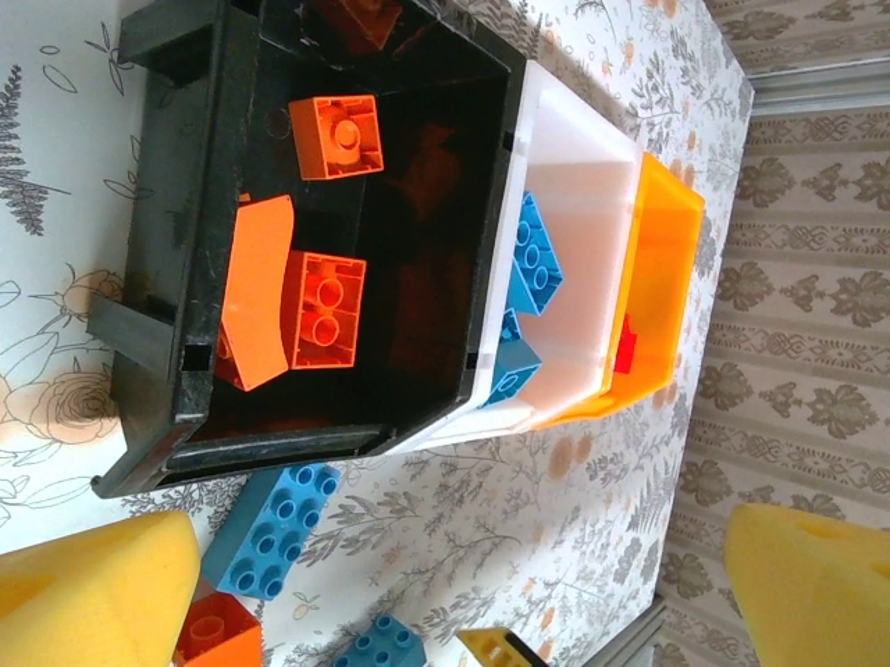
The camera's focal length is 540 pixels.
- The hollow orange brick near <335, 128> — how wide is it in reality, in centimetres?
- roughly 3.6 cm
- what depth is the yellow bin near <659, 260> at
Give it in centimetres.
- Around 40.6 cm.
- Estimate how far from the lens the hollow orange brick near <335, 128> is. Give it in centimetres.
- I'd estimate 22.4 cm.
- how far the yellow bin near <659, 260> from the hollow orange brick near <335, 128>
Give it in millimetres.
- ~276 mm
